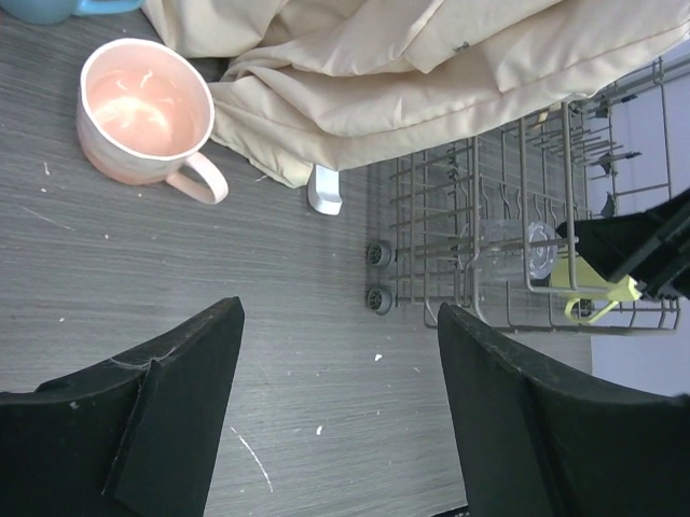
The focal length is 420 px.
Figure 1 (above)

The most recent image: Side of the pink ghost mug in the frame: left.
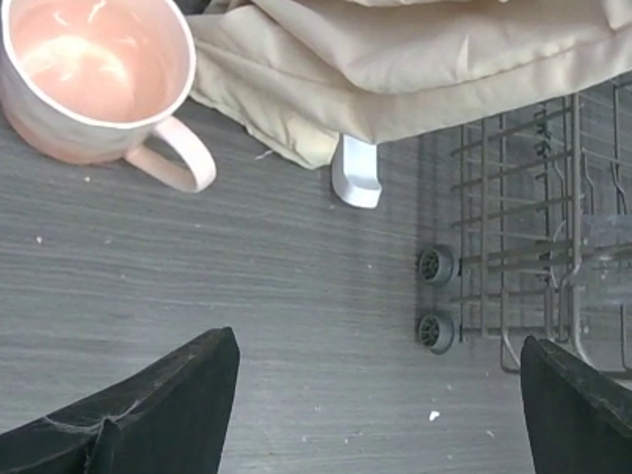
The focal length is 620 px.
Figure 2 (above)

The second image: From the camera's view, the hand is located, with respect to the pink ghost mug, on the right.
